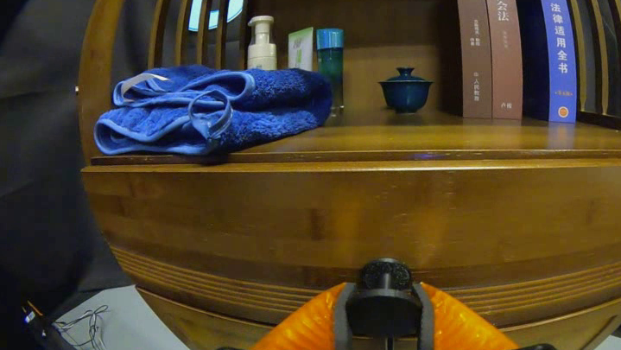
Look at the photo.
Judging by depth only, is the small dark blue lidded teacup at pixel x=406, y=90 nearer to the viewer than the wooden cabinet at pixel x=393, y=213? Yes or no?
No
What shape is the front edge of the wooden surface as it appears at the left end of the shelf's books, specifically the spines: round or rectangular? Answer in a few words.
Rectangular
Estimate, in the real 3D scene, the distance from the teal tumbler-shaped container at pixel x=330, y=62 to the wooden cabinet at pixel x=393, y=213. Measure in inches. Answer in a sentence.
The distance is about 11.6 inches.
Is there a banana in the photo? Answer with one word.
No
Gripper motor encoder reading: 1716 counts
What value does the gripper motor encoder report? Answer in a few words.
1716 counts
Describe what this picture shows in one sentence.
A gripper with orange fingers is in front of a wooden shelf holding a folded blue towel, some bottles, a small lidded cup and several upright books.
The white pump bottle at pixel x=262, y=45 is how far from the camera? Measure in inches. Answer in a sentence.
It's about 14.5 inches away.
